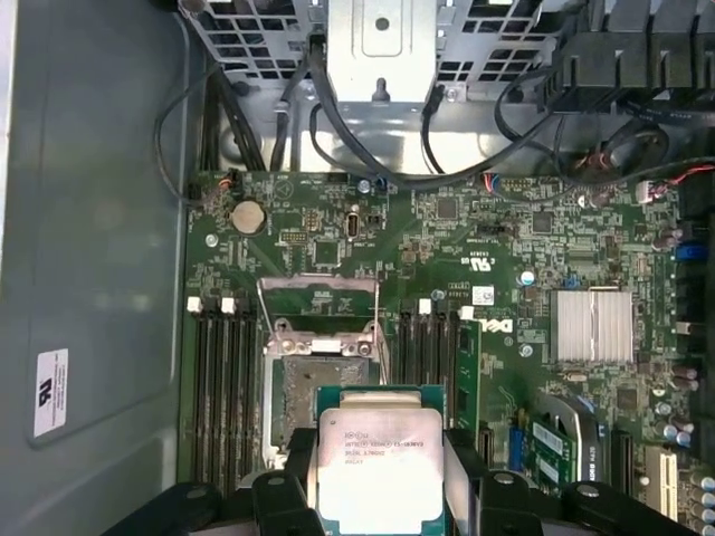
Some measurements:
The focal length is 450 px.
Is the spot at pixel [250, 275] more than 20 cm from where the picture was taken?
yep

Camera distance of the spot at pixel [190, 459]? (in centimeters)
26.9 cm

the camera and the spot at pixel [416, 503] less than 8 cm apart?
nope

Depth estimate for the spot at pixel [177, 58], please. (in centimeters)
26.2 cm

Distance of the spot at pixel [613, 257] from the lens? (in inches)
10.5 in

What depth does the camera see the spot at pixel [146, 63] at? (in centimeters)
22.8 cm

